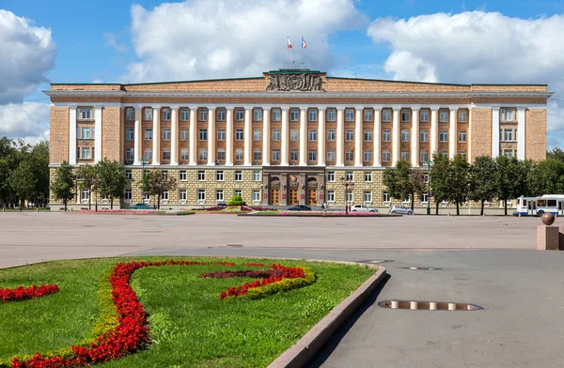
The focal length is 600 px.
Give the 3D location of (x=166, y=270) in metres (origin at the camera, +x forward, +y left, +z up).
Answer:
(14.05, 2.70, -2.04)

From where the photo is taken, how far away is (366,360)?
7.16m

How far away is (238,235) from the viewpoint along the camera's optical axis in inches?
1240

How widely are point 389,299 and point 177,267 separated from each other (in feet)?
19.2

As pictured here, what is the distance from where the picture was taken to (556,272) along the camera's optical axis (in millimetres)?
15688

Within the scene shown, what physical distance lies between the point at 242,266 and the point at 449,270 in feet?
18.6

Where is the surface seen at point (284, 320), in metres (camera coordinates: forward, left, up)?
(8.44, -0.03, -1.92)

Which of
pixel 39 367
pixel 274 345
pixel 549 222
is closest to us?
pixel 39 367

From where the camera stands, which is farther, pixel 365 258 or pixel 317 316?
pixel 365 258

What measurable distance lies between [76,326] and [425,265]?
39.6 ft

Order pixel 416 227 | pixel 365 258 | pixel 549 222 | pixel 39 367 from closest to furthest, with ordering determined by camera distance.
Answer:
pixel 39 367 < pixel 365 258 < pixel 549 222 < pixel 416 227

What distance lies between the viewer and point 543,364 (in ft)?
22.9

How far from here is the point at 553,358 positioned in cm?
725

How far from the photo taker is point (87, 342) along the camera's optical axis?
6.71m

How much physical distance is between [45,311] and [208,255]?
10026 millimetres

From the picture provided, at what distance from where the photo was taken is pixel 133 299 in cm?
942

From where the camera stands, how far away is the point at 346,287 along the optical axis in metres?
11.8

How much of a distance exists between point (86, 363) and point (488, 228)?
38627mm

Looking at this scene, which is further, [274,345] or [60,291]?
[60,291]

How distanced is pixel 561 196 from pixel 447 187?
14.8 m

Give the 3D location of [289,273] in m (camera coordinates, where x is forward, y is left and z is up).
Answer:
(13.24, -0.18, -1.98)

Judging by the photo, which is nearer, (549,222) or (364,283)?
(364,283)

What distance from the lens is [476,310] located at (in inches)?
408
